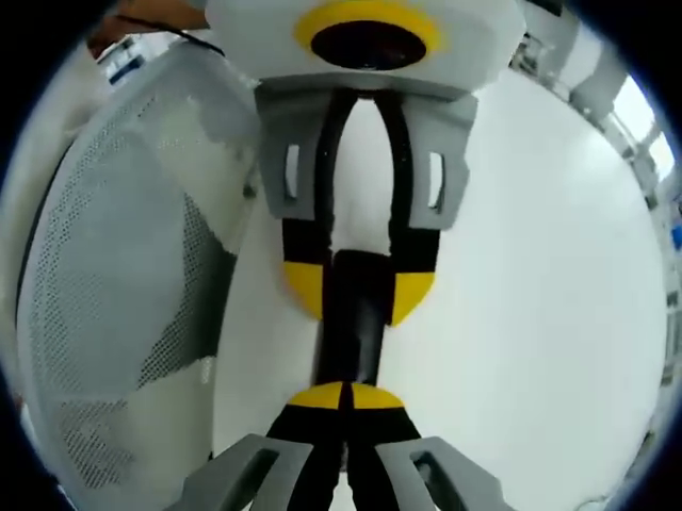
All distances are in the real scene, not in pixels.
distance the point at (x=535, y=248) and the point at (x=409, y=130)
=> 189 mm
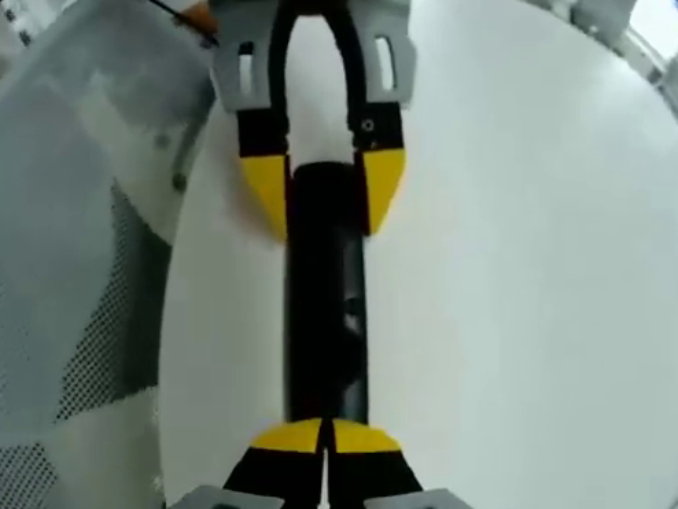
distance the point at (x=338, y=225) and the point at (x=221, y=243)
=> 69 mm
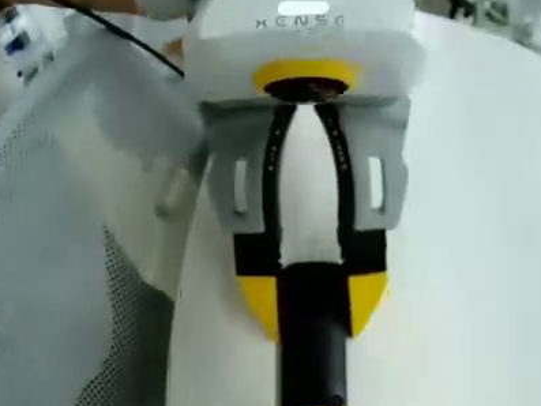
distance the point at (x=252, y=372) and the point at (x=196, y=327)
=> 51 mm
